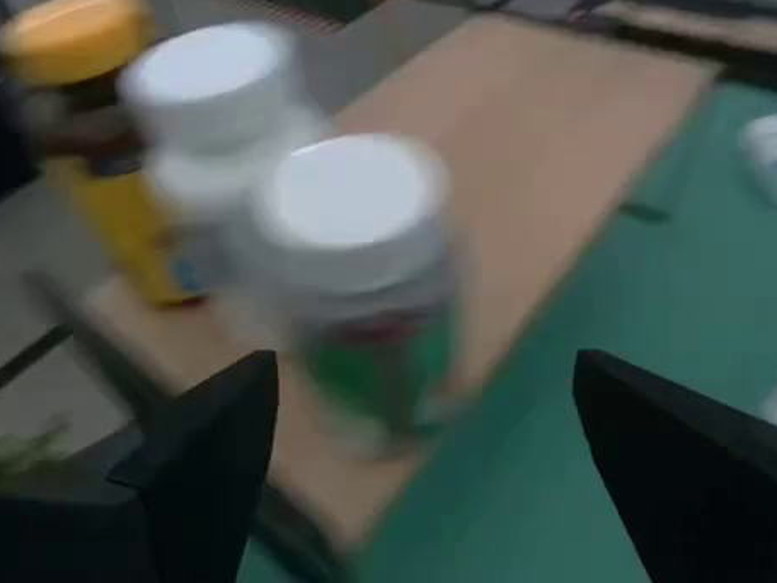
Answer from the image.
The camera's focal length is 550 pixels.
Operator: Estimate the sideways and vertical offset of the bottle at (72, 40) from the gripper's line of sight.
Robot: Move 11.7 cm left and 6.9 cm up.
Operator: Is the fingertip distance to the white cap at (348, 202) shorter than 4 cm? True or false?
Robot: False
Operator: If the hand keeps moving straight where it points, how far until the fingertips are level with the bottle at (72, 40)?
Robot: 11.1 cm ahead.
